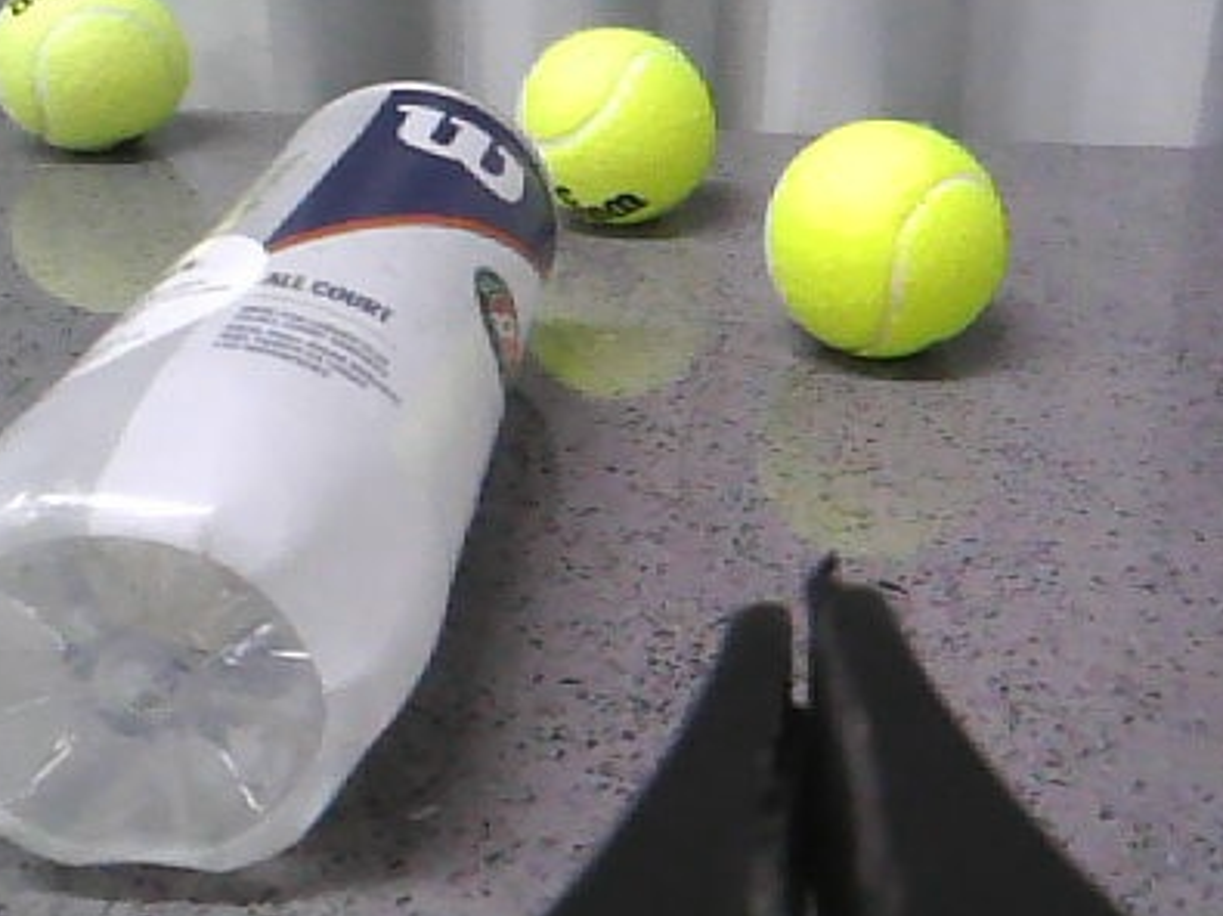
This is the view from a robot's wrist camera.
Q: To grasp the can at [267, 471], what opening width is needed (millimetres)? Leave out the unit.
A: 74
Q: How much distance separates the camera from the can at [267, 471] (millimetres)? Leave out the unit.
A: 227
